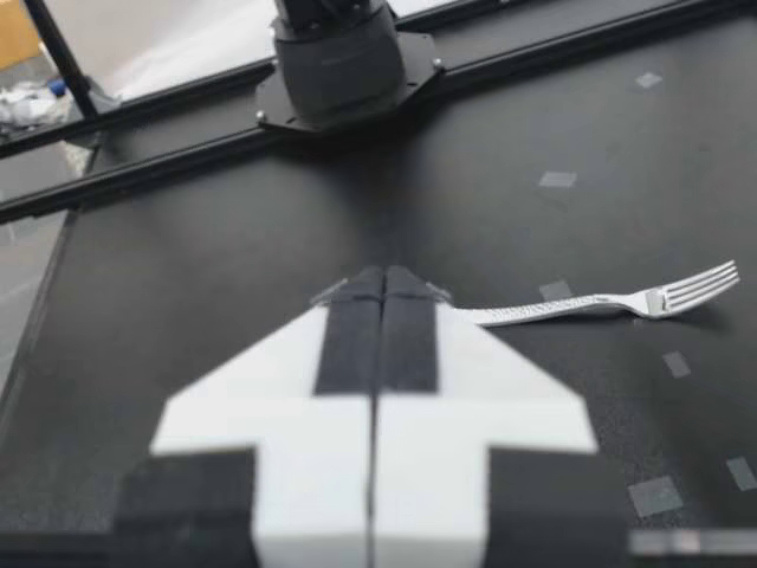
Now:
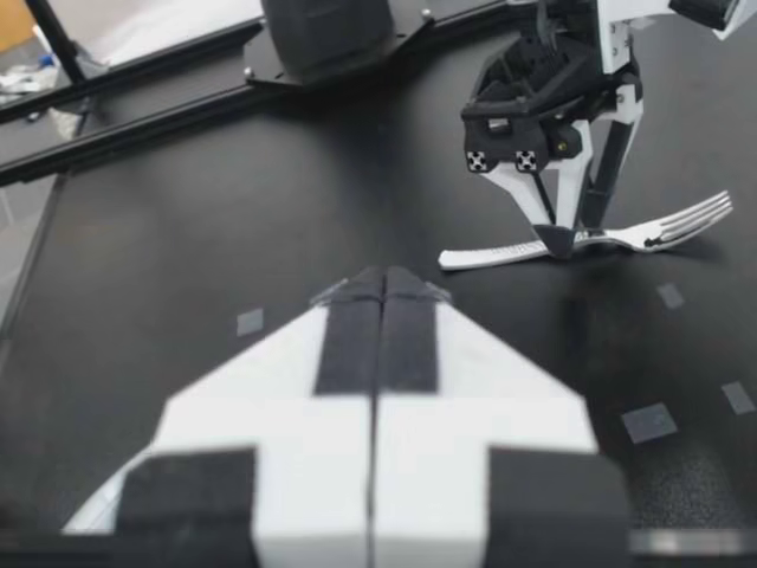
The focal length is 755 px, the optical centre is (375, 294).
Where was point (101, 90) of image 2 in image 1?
[113, 125]
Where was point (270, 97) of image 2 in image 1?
[282, 141]
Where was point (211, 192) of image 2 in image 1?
[221, 236]
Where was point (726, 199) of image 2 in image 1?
[733, 269]
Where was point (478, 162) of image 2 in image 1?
moved
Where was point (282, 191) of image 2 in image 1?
[292, 238]
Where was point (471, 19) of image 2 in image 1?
[481, 70]
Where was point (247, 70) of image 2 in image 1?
[260, 113]
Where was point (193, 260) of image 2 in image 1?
[203, 306]
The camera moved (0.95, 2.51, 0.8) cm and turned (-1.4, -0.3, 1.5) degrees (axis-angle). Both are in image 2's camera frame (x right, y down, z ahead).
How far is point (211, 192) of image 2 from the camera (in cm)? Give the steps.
In image 1: (221, 236)
Lens distortion: small
Corrected for the turn = (221, 236) rotated by (1.4, 0.3, -1.5) degrees = (223, 221)
Disparity in y = 221 - 192 = 29 px
Pixels from centre = 221 - 294 = -73 px
Depth = (focal length · move down - pixels from centre · move ahead) / disparity = (755 · 2.51 - (-73) · 0.8) / 29 = (1895.05 - (-58.4)) / 29 = 1953.45 / 29 = 67.4 cm
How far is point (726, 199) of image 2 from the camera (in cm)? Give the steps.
In image 1: (733, 269)
Lens distortion: small
Corrected for the turn = (733, 269) rotated by (1.4, 0.3, -1.5) degrees = (737, 241)
Disparity in y = 241 - 199 = 42 px
Pixels from centre = 241 - 294 = -53 px
Depth = (focal length · move down - pixels from centre · move ahead) / disparity = (755 · 2.51 - (-53) · 0.8) / 42 = (1895.05 - (-42.4)) / 42 = 1937.45 / 42 = 46.1 cm
